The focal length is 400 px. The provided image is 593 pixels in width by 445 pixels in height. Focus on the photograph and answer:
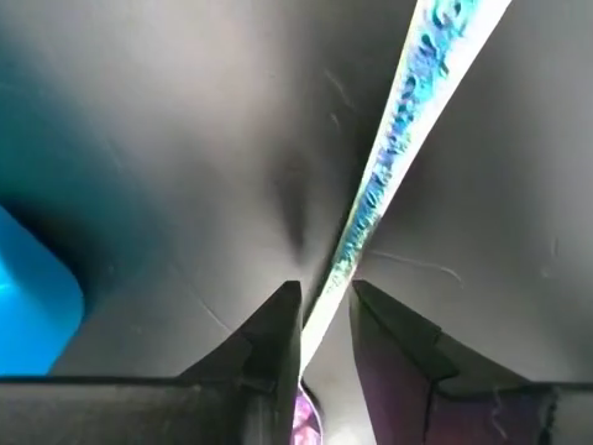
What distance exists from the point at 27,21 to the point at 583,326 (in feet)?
0.612

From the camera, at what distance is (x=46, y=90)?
110 millimetres

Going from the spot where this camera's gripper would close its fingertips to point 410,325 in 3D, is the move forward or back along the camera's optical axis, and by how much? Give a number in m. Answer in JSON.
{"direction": "back", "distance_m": 0.033}

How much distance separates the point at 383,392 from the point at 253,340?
2.9cm

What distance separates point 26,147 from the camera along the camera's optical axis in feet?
0.382

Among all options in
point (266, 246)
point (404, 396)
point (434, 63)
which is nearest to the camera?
point (404, 396)

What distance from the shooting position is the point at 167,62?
0.348 ft

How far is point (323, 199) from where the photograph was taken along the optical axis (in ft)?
0.387

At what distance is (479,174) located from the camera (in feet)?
0.366

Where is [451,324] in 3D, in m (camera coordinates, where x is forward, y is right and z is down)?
(0.131, 0.050, 0.033)

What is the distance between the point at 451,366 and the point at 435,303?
0.229ft

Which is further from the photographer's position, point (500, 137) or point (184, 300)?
point (184, 300)

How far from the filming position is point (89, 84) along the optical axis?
0.359 feet

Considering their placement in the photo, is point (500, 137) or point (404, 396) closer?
point (404, 396)

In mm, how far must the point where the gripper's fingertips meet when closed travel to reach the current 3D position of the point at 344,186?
32

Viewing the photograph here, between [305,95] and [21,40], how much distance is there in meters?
0.079

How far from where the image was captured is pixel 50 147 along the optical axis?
11.6 centimetres

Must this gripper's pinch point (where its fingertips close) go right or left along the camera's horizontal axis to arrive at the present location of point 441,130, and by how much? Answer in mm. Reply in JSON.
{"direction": "right", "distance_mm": 31}

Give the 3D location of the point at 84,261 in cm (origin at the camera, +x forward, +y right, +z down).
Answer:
(13.0, -7.0, 1.3)

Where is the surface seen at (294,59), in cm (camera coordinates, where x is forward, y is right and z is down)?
(10.4, -0.1, -4.2)

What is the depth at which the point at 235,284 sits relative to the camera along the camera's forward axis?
0.429 feet

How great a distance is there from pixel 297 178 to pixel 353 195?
0.017 m

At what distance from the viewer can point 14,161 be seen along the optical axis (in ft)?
0.388

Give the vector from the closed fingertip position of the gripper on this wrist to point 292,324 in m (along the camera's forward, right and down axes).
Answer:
(-0.032, -0.008, 0.000)

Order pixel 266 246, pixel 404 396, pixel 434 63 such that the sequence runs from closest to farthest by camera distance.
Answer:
pixel 404 396, pixel 434 63, pixel 266 246

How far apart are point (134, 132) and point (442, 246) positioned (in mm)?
97
